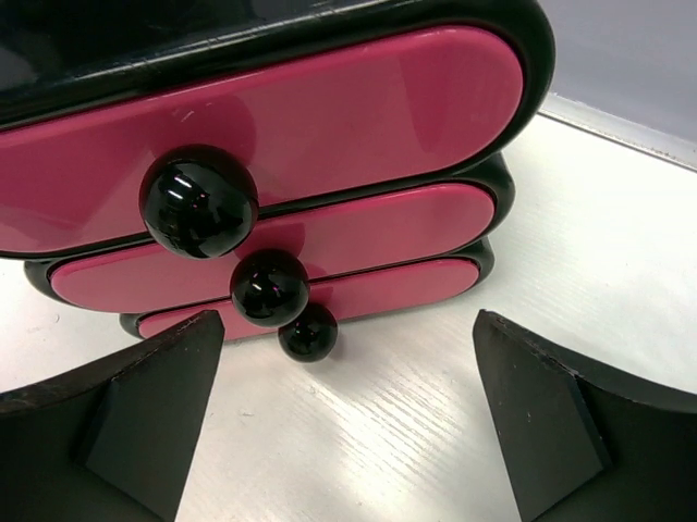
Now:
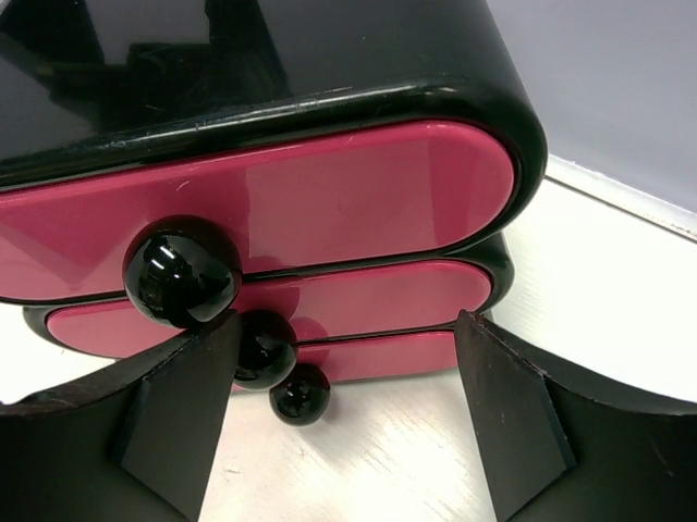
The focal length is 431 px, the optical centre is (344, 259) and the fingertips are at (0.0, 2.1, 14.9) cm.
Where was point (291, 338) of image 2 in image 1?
[303, 275]
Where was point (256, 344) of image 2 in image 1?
[268, 282]
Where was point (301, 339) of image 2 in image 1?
[312, 277]
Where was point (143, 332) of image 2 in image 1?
[148, 279]
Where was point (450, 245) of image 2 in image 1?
[456, 164]
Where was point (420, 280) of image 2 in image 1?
[426, 205]
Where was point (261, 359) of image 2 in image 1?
[273, 299]
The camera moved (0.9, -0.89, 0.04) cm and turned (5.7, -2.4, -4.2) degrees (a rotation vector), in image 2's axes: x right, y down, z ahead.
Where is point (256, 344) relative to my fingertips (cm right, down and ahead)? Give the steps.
Same point in image 1: (268, 282)
Lens distortion: small
With the camera's turn undone = (268, 282) rotated by (-5.7, 2.4, 4.2) degrees = (283, 320)
Shift in x = 283 - 256 = 27 px
Pixels from centre = 283 - 344 = -61 px
Depth = (focal length * move right - pixels from centre * move ahead) / shift = (431 * 0.9 - (-61) * 0.04) / 27 = (387.9 - (-2.44)) / 27 = 390.34 / 27 = 14.5 cm
Right of the camera = (x - centre x) * depth / focal length = (256 - 344) * 14.5 / 431 = -3.0 cm
Down from the camera = (y - centre y) * depth / focal length = (344 - 259) * 14.5 / 431 = 2.9 cm
From the fingertips = (right, down, depth) - fingertips = (-3.0, 2.9, 14.5) - (0.0, 2.1, 14.9) = (-3.0, 0.8, -0.4) cm
Is that point where the fingertips would close? maybe
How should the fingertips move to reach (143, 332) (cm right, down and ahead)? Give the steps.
Same point in image 1: (148, 279)
Lens distortion: small
With the camera's turn undone = (148, 279) rotated by (-5.7, 2.4, 4.2) degrees = (165, 308)
Shift in y = 308 - 332 = -24 px
Pixels from centre = 308 - 259 = 49 px
Depth = (focal length * move down - pixels from centre * move ahead) / shift = (431 * (-0.89) - 49 * 0.04) / (-24) = (-383.59 - 1.96) / (-24) = -385.55 / (-24) = 16.1 cm
Right of the camera = (x - centre x) * depth / focal length = (143 - 344) * 16.1 / 431 = -7.5 cm
Down from the camera = (y - centre y) * depth / focal length = (332 - 259) * 16.1 / 431 = 2.7 cm
From the fingertips = (right, down, depth) - fingertips = (-7.5, 2.7, 16.1) - (0.0, 2.1, 14.9) = (-7.5, 0.6, 1.2) cm
Is that point where the fingertips would close? no
